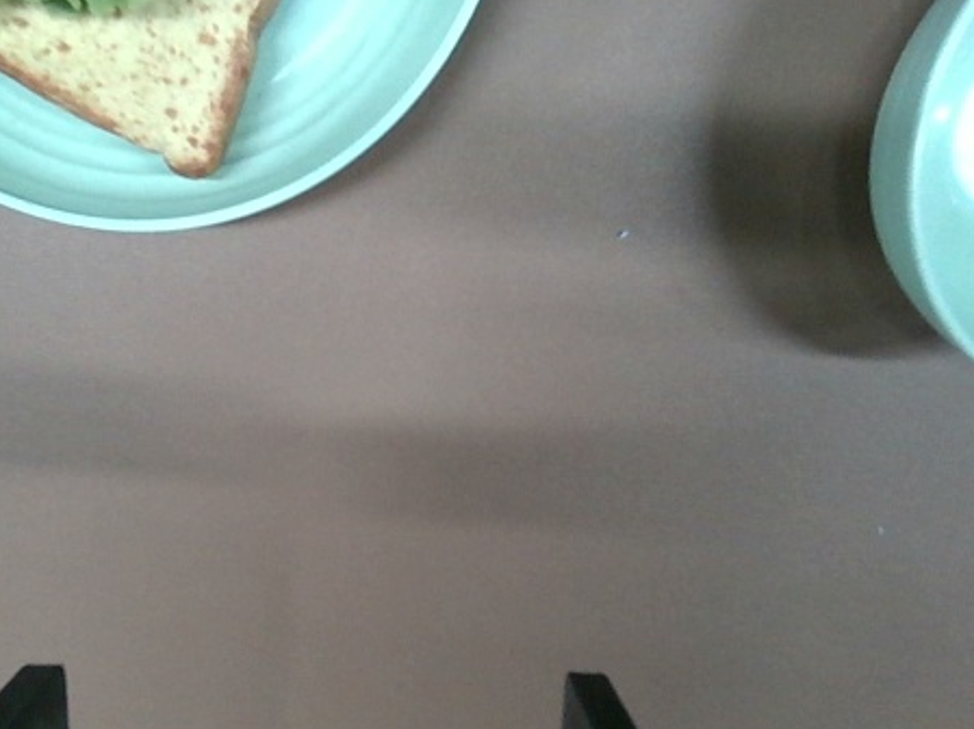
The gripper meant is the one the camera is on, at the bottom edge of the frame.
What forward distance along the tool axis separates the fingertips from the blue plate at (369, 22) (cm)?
7.4 cm
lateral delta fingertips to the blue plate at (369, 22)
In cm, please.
right: 1.0 cm
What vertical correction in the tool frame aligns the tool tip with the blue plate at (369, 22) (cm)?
up: 15.7 cm
